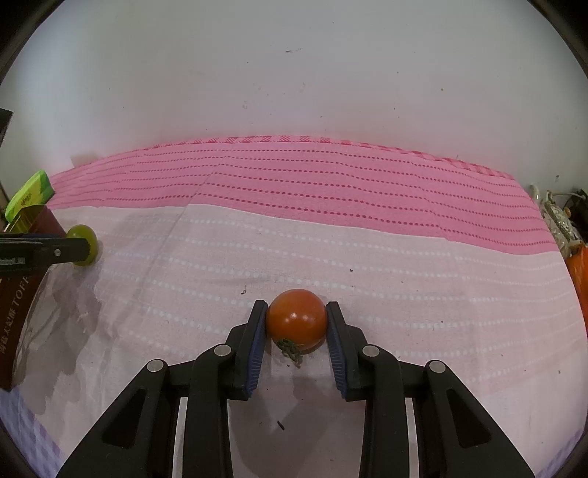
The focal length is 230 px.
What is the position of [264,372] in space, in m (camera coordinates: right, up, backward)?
(-0.016, -0.065, -0.106)

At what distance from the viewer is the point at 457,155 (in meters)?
0.256

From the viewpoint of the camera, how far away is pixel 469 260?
0.155 metres

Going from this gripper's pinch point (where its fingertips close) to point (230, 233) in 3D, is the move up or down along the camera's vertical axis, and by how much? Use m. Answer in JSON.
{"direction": "up", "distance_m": 0.048}

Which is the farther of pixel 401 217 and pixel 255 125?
pixel 255 125

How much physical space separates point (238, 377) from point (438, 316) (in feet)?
0.425

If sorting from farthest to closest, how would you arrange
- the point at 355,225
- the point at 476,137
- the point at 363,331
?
the point at 476,137
the point at 355,225
the point at 363,331

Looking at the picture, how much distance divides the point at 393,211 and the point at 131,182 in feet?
1.011

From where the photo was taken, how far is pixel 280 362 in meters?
0.110

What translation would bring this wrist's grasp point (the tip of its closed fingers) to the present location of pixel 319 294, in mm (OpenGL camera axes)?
(14, 8, -8)

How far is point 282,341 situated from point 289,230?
92 millimetres

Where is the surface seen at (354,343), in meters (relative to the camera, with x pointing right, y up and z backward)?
(0.024, -0.039, -0.085)

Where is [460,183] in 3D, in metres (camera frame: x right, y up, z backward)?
(0.205, 0.081, -0.220)

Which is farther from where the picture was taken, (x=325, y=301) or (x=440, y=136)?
(x=440, y=136)

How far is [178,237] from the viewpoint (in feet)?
0.530

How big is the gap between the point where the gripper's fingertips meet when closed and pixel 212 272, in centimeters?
6.2

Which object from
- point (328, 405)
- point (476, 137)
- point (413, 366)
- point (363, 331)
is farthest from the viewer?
point (476, 137)

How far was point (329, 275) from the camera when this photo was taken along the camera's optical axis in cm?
14.7

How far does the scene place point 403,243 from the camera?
6.54 inches

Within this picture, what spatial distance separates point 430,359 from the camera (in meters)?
0.107

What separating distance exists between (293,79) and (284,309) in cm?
26.4

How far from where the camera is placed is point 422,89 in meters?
0.203

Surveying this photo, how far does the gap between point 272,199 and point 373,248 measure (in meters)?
0.096

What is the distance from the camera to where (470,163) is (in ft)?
0.832

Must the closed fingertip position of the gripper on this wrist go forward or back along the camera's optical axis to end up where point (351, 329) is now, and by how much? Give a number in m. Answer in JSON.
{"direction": "back", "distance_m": 0.035}

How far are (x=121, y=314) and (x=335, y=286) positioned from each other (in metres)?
0.149

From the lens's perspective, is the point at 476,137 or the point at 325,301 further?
the point at 476,137
